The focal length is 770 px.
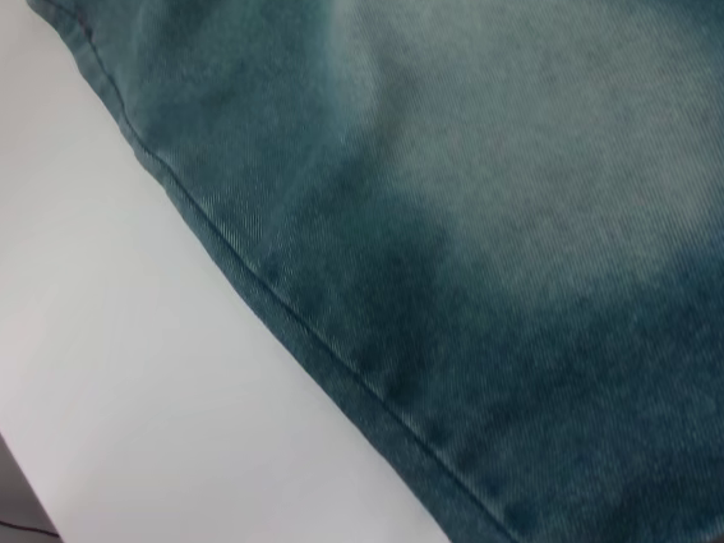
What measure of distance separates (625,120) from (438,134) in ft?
0.195

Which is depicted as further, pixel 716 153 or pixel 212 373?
pixel 212 373

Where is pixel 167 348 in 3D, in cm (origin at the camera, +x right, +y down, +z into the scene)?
(-7.4, 2.9, 29.4)

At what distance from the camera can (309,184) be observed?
0.921ft

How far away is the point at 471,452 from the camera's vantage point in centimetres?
22.6

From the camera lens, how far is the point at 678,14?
0.237m

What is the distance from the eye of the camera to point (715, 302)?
0.210 metres

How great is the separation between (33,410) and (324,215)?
151mm

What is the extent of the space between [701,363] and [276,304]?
137 mm

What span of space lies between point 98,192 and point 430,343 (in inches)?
6.94

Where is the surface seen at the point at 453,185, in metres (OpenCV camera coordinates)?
(0.030, -0.028, 0.253)

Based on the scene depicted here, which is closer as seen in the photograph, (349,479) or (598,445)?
(598,445)

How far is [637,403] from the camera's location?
0.695 ft

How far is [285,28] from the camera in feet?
1.018

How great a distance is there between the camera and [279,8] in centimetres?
31.5

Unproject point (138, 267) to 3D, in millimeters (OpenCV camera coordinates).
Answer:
(-91, -2, 313)

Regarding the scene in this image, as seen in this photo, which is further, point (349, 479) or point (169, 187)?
point (169, 187)

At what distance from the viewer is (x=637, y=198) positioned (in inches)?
8.89

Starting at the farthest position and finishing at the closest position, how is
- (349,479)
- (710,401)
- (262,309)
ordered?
1. (262,309)
2. (349,479)
3. (710,401)

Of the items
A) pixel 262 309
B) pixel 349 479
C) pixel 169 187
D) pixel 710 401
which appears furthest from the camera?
pixel 169 187

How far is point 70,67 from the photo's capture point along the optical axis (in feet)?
1.229

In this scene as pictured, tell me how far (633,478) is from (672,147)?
3.71 inches

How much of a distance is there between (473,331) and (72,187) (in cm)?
20.6
